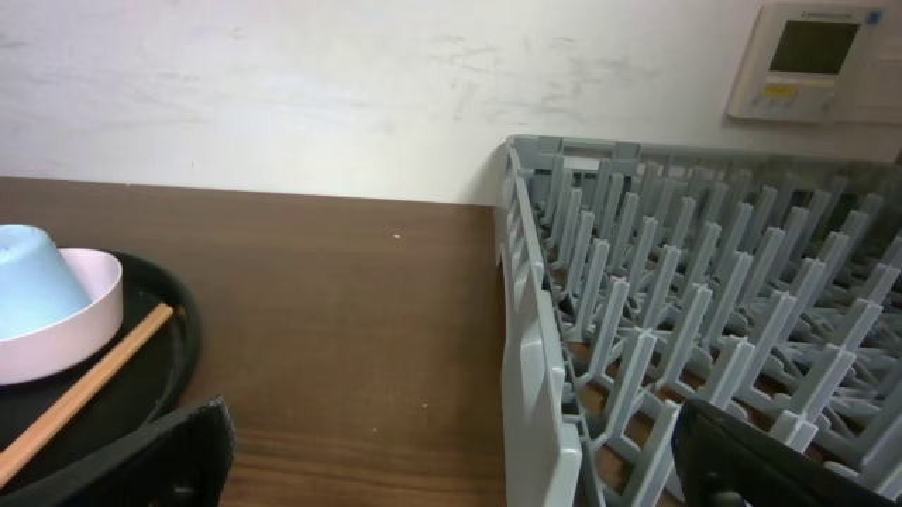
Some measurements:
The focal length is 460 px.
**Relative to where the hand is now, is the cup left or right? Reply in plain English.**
Left.

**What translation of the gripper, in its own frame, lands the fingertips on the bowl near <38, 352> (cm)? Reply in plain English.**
Move the gripper 26.6 centimetres to the left, 11.1 centimetres down and 16.7 centimetres forward.

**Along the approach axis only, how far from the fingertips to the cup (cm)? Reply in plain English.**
Roughly 18.8 centimetres ahead of the tips.

